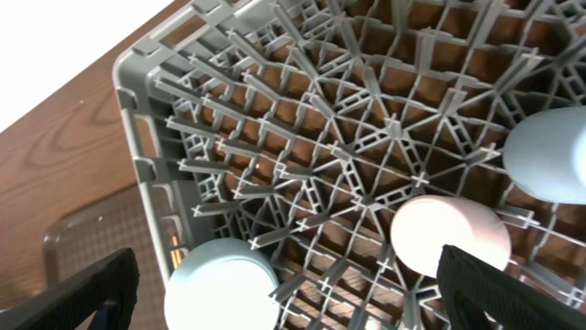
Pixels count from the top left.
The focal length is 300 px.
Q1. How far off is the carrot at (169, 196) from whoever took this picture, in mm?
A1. I can't find the carrot in this picture.

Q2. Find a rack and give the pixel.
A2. (138, 137)

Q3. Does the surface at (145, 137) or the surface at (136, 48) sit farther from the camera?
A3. the surface at (145, 137)

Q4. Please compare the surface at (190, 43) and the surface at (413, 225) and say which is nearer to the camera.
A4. the surface at (413, 225)

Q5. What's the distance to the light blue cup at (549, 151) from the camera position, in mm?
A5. 201 millimeters

